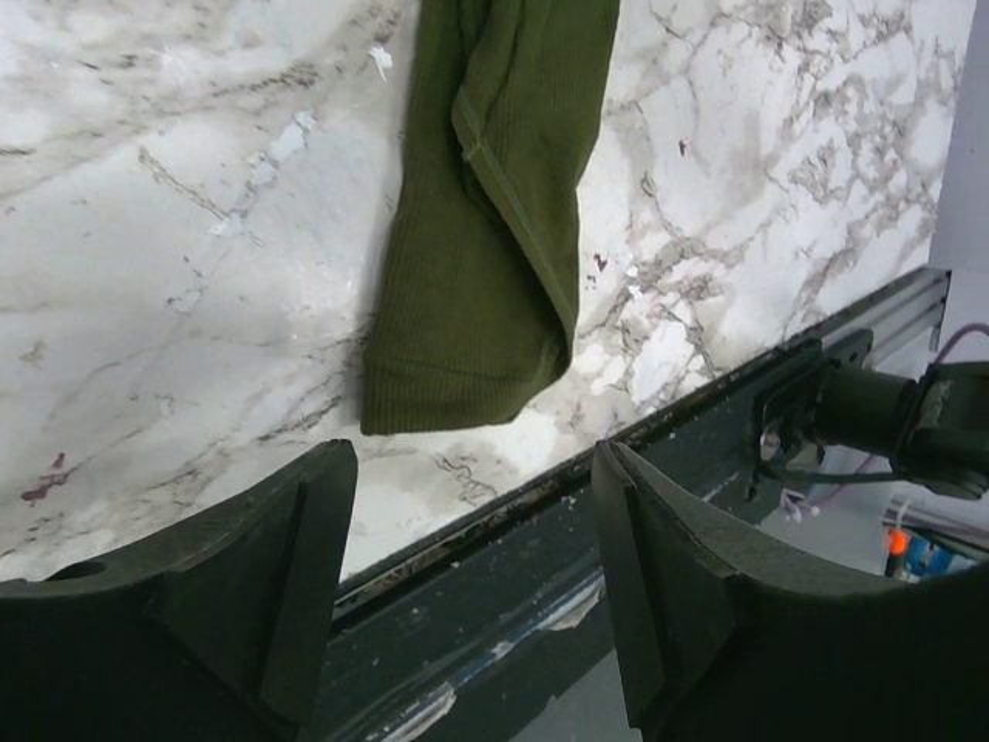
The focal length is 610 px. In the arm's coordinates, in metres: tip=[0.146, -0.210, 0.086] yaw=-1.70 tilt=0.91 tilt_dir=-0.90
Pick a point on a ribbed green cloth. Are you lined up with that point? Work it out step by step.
Ribbed green cloth: pixel (472, 336)
Where the gripper would land if lowered vertically: (328, 388)
Error right in the image ~ 0.054 m
Error up in the image ~ 0.012 m
Image right, in the arm's axes = (cos(yaw), sin(yaw)) = (cos(-1.70), sin(-1.70)) = (-0.129, -0.992)
Image up, in the arm's axes = (-sin(yaw), cos(yaw)) = (0.992, -0.129)
Move = error right * image right + error up * image up = 0.054 * (-0.129, -0.992) + 0.012 * (0.992, -0.129) = (0.005, -0.055) m
Target = tip + move = (0.146, -0.210) + (0.005, -0.055) = (0.151, -0.265) m
Distance to move = sqrt(0.005**2 + (-0.055)**2) = 0.055 m
Lined up (within 0.02 m)? 0.055 >= 0.02, so no
